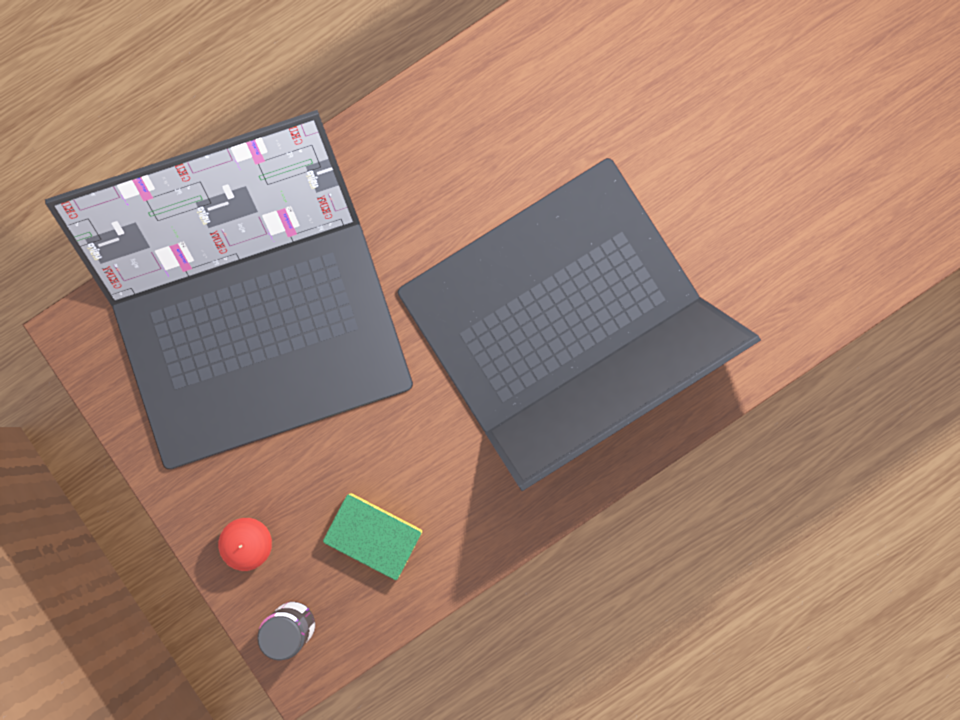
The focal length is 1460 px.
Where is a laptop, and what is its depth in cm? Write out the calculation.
Location: (569, 323)
Endpoints: (458, 390), (673, 255)
Size in pixels = √((673 − 458)² + (390 − 255)²) = 254 px
Physical size ≈ 34.8 cm
Distance = focal length × physical size ÷ size in pixels = 1460 × 34.8 ÷ 254 = 200.0 cm
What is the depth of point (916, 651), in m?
2.697
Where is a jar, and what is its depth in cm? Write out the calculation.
Location: (286, 631)
Endpoints: (270, 615), (301, 646)
Size in pixels = √((301 − 270)² + (646 − 615)²) = 44 px
Physical size ≈ 5.7 cm
Distance = focal length × physical size ÷ size in pixels = 1460 × 5.7 ÷ 44 = 189.1 cm
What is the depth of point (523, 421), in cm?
195.4
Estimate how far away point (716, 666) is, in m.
2.696
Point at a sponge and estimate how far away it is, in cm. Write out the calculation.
Location: (372, 536)
Endpoints: (335, 517), (409, 555)
Size in pixels = √((409 − 335)² + (555 − 517)²) = 83 px
Physical size ≈ 11.3 cm
Distance = focal length × physical size ÷ size in pixels = 1460 × 11.3 ÷ 83 = 198.8 cm
